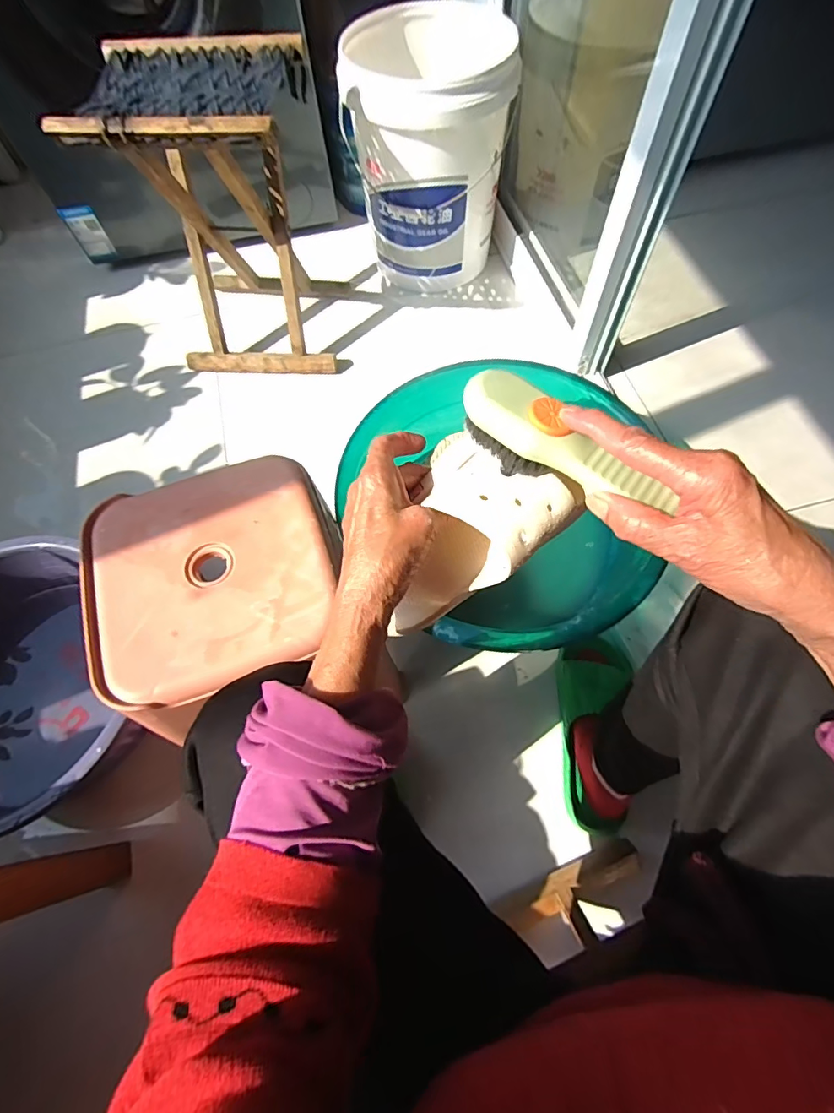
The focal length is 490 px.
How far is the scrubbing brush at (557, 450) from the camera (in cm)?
28.9
